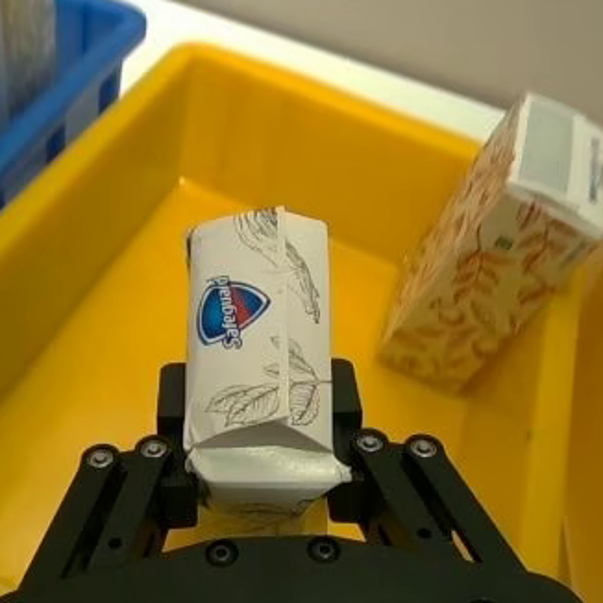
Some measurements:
<question>What's the physical length of the white carton at [258, 439]? Give it in metres.</question>
<answer>Approx. 0.068 meters</answer>
<question>Not the length, the width: how wide is the white carton at [258, 439]? Give it in metres.</question>
<answer>Approx. 0.031 meters</answer>
<question>Estimate the distance from the camera to the orange-speckled carton at [524, 217]. Give it in metres.</question>
<answer>Approx. 0.224 meters</answer>
